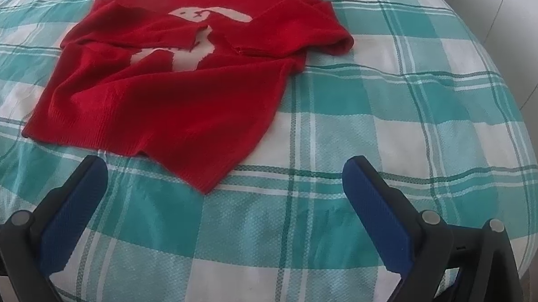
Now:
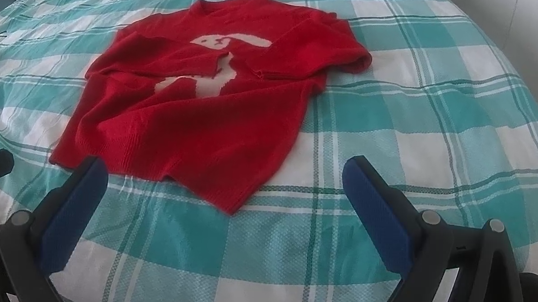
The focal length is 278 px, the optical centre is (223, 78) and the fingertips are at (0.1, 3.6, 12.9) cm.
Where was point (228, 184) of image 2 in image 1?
[203, 162]
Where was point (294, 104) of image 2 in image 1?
[273, 83]
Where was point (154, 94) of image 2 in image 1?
[130, 66]
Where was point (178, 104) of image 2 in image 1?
[154, 77]
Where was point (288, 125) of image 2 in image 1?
[265, 104]
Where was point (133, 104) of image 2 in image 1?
[108, 76]
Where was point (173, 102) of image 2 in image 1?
[149, 75]
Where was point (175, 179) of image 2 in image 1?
[149, 155]
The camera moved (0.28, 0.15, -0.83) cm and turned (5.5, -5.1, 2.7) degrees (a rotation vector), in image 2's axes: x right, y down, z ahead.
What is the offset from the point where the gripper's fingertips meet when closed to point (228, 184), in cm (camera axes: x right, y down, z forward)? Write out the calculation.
Same point in image 1: (203, 162)
Lens distortion: small
Corrected for the turn = (203, 162) rotated by (-5.5, 5.1, -2.7) degrees = (232, 192)
Shift in y = 192 - 184 = 8 px, too small to triangulate
Depth ~ 25.9 cm
Right of the camera ~ 0.5 cm
Down from the camera ~ 10.5 cm
From the fingertips = (right, down, depth) - fingertips = (0.5, 10.5, 25.9) - (0.1, 3.6, 12.9) = (0.4, 6.9, 13.0) cm
Would the fingertips close on that exact spot? no
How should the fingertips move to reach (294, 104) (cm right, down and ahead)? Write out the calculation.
Same point in image 1: (273, 83)
Lens distortion: small
Corrected for the turn = (273, 83) rotated by (-5.5, 5.1, -2.7) degrees = (300, 107)
Shift in x = 300 - 294 = 6 px, too small to triangulate
Depth ~ 32.0 cm
Right of the camera ~ 8.5 cm
Down from the camera ~ 3.1 cm
From the fingertips = (right, down, depth) - fingertips = (8.5, 3.1, 32.0) - (0.1, 3.6, 12.9) = (8.4, -0.5, 19.1) cm
Would the fingertips close on that exact spot? no
